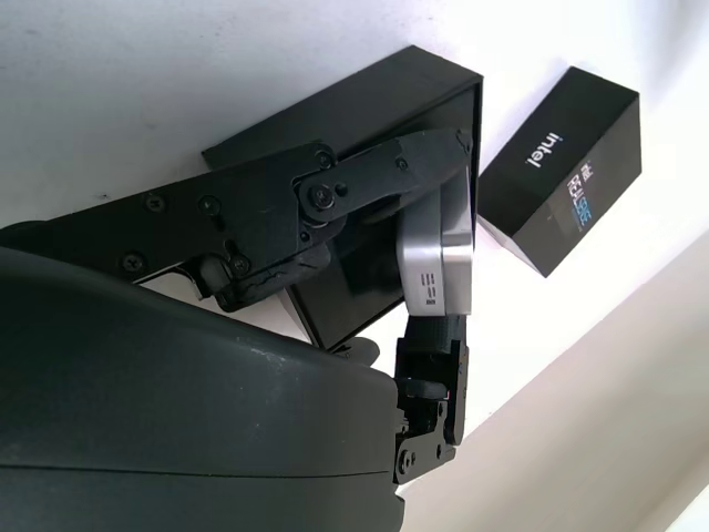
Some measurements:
Find the distance between the spot at pixel 478,377 and the camera. (in cm) Number only.
43.3
Which sits further from the lens, the spot at pixel 242,106 or the spot at pixel 661,60?
spot at pixel 661,60
Between the spot at pixel 548,190 and the spot at pixel 404,89, which is nearer the lens?
spot at pixel 404,89
Depth estimate for the spot at pixel 429,59, please. (in cm) Number only.
14.4
